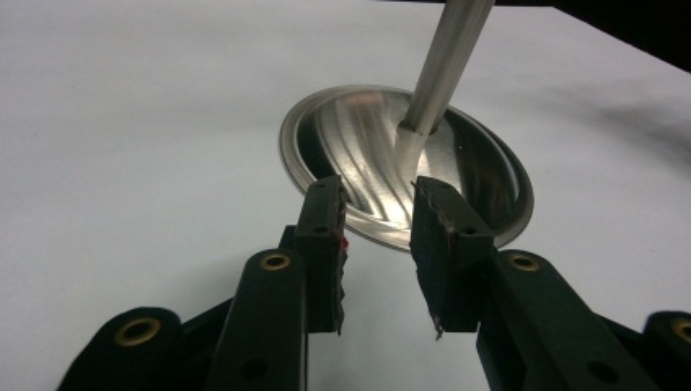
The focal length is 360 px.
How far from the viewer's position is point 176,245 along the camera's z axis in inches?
5.41

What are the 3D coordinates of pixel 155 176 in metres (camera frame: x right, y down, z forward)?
(-0.086, -0.009, 0.160)

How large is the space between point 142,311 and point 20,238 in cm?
10.5

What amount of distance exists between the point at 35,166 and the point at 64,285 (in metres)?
0.066

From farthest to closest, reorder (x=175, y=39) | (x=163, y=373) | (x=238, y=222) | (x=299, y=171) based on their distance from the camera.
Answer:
(x=175, y=39) → (x=299, y=171) → (x=238, y=222) → (x=163, y=373)

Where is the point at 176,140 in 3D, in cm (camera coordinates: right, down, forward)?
(-8.6, -2.8, 17.9)

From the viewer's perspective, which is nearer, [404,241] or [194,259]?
[194,259]

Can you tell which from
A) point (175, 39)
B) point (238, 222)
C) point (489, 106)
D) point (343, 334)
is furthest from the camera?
point (489, 106)

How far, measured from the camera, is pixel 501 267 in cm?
6.9

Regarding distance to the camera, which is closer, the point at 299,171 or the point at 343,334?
the point at 343,334

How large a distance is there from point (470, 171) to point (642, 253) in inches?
3.93

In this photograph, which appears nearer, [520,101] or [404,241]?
[404,241]

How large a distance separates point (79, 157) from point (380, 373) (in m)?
0.158

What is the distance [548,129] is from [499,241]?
0.484 feet

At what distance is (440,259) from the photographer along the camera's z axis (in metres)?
0.081

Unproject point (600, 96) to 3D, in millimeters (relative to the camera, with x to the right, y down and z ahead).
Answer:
(248, -97, 342)

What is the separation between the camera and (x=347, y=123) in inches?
8.34

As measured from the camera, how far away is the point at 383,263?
15.0 cm

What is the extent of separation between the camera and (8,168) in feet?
0.483

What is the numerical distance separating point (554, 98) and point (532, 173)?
5.50 inches

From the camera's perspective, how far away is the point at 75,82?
0.646 ft

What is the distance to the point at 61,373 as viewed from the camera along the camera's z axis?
101 mm

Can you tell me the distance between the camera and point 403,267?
150mm
